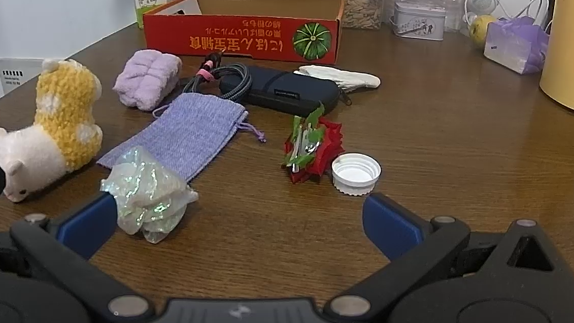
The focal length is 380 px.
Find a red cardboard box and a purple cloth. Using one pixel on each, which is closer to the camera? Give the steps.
Red cardboard box: pixel (278, 27), depth ~ 56.0 cm
Purple cloth: pixel (148, 75), depth ~ 44.3 cm
Comparison: 44.3 < 56.0
Closer to the camera: purple cloth
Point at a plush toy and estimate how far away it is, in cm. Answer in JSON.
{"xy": [63, 139], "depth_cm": 30.7}
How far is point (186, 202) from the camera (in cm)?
25.8
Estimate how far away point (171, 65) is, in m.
0.463
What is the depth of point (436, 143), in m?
0.353
